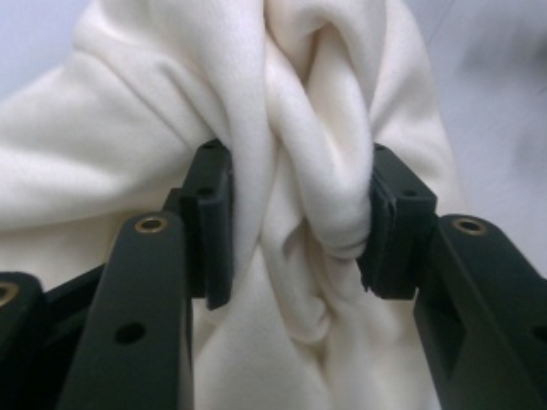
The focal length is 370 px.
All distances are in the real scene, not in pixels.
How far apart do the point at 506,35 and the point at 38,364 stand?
0.339m

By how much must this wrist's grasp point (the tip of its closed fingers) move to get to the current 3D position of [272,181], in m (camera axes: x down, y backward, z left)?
(-0.001, 0.010, 0.003)

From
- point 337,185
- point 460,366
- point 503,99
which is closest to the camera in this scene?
point 460,366

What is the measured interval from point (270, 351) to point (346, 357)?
0.028 metres

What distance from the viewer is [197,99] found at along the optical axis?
0.099 m

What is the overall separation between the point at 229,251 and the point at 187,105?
0.043m

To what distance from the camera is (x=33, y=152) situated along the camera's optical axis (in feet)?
0.344

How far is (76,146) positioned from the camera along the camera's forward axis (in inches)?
4.06

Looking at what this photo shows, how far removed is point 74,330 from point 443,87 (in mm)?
235

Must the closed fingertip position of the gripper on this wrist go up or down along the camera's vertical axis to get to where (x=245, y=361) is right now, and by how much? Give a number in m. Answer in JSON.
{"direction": "down", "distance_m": 0.047}

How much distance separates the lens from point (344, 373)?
116mm

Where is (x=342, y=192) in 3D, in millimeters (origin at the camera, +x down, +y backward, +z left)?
(-3, -89, -16)

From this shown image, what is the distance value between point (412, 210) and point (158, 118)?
6.9 cm

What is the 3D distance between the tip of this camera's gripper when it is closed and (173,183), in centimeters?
3.2

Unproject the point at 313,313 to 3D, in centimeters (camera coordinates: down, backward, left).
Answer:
(3.2, -10.8, -1.2)

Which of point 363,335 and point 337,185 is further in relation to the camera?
point 363,335

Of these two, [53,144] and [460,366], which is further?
[53,144]

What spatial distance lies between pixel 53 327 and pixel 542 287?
0.284 feet

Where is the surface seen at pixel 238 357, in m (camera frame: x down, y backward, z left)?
(0.041, -0.099, 0.010)

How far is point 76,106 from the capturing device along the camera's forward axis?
100 mm

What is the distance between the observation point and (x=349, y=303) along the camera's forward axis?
11.0 cm

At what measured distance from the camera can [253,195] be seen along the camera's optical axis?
0.095 meters

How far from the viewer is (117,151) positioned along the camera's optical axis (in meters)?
0.102

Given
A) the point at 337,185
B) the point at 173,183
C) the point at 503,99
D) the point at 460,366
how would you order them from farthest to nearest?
the point at 503,99 → the point at 173,183 → the point at 337,185 → the point at 460,366

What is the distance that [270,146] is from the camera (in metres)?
0.095

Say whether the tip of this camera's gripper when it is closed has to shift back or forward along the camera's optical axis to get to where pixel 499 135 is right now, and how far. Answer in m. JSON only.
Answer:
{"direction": "forward", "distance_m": 0.113}

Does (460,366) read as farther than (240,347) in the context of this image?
No
